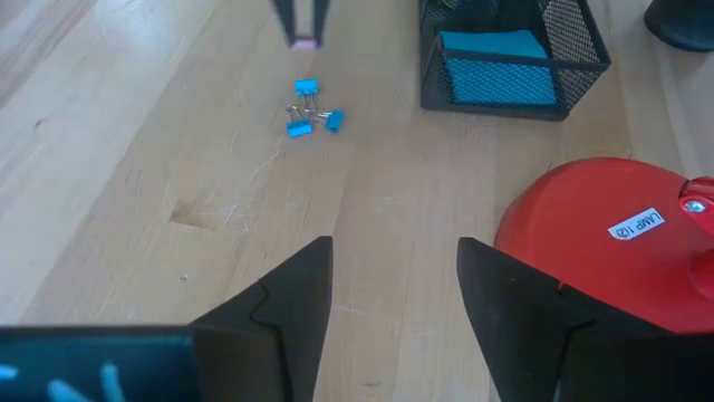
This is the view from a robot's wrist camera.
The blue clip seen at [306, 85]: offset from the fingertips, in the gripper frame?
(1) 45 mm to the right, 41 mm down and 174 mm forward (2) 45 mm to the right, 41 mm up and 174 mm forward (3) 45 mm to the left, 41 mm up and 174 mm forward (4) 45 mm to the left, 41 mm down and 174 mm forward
(3) 45 mm to the left, 41 mm up and 174 mm forward
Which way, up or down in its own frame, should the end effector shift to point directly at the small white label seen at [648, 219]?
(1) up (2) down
(2) down
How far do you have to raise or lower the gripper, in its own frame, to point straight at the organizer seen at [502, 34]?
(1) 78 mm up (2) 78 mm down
(1) 78 mm up
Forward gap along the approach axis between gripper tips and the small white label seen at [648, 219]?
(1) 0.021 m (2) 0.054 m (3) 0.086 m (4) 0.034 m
(3) 0.086 m
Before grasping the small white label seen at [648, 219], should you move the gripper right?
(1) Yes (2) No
(1) Yes
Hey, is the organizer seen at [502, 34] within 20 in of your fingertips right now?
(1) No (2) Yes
(2) Yes
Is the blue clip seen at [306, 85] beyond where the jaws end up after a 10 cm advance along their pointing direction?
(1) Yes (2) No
(1) Yes
